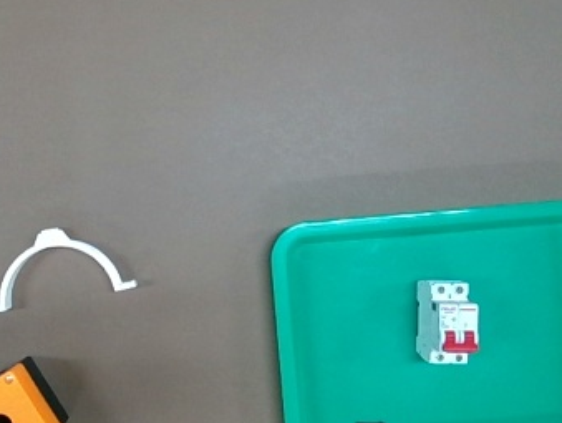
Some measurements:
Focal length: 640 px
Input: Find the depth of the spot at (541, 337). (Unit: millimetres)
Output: about 684 mm
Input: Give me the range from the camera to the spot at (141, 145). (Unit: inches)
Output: about 25.2 in
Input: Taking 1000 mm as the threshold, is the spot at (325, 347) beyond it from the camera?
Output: no
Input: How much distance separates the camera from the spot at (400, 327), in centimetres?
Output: about 67.0 cm
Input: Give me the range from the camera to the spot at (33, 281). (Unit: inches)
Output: about 24.8 in
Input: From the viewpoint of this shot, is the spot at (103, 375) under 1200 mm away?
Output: yes
